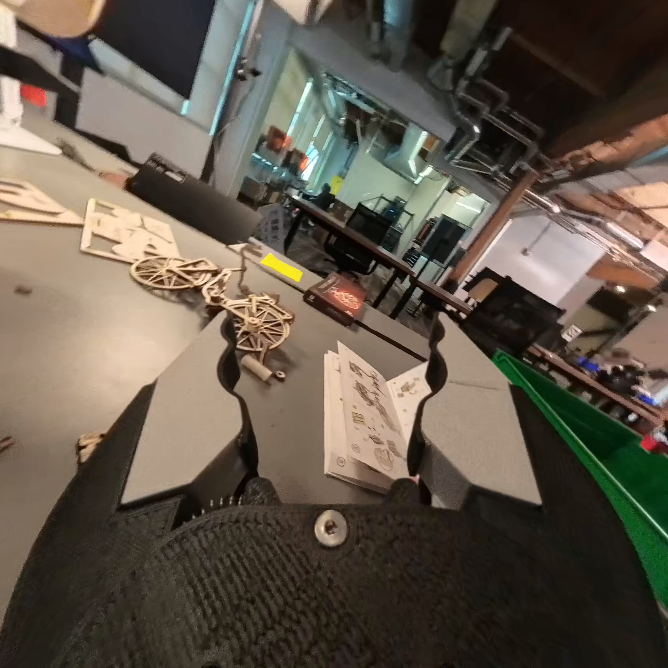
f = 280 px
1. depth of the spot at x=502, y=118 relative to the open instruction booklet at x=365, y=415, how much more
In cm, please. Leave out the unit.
381.7
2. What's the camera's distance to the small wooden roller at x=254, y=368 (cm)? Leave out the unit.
24.0
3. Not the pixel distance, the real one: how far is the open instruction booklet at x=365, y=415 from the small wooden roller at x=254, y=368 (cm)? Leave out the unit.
10.2
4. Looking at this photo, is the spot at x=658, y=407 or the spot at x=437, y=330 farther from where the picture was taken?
spot at x=658, y=407
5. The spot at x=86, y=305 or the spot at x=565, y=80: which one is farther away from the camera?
spot at x=565, y=80
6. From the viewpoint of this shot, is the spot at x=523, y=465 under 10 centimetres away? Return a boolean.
True
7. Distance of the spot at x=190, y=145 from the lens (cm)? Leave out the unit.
413.6
